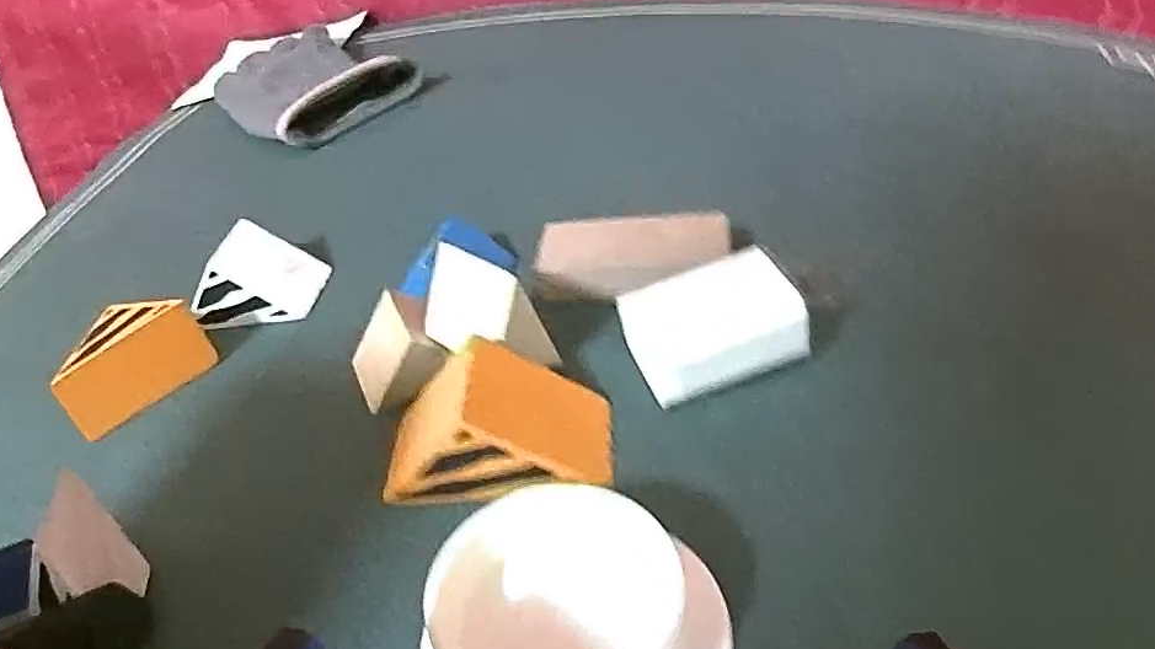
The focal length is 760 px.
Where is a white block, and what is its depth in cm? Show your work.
Location: (722, 323)
Opposite edges: (633, 356), (800, 294)
Apparent size = √((800 - 633)² + (356 - 294)²) = 178 px
Actual size ≈ 4.6 cm
Depth = focal length × actual size / apparent size = 760 × 4.6 / 178 = 19.6 cm
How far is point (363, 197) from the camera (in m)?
0.311
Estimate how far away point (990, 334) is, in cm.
20.2
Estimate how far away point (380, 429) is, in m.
0.209
